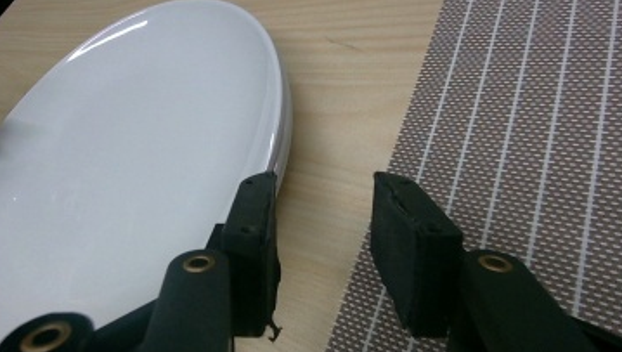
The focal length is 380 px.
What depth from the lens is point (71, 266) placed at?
176 mm

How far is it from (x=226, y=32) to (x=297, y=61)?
1.57 inches

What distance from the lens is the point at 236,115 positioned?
0.178 m

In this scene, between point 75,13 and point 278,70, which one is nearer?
point 278,70

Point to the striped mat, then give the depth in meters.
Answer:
(550,125), 0.134 meters

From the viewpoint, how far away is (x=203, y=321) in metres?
0.054

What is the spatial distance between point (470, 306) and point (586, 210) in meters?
0.078

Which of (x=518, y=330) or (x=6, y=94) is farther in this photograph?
(x=6, y=94)

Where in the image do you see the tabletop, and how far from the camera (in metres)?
[350, 65], 0.181 metres

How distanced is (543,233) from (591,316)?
0.025 m

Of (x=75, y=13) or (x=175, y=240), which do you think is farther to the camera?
(x=75, y=13)

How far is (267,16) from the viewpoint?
22.4 cm

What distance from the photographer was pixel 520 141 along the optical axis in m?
0.135

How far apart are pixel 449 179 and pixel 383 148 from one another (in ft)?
0.094

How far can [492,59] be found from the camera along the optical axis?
15.4 cm

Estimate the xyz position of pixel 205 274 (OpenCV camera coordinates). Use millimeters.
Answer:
(-18, 17, 64)

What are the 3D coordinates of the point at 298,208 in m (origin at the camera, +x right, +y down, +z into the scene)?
(-0.005, 0.013, 0.153)

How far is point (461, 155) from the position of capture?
0.140 m

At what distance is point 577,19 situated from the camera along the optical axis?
0.150 m
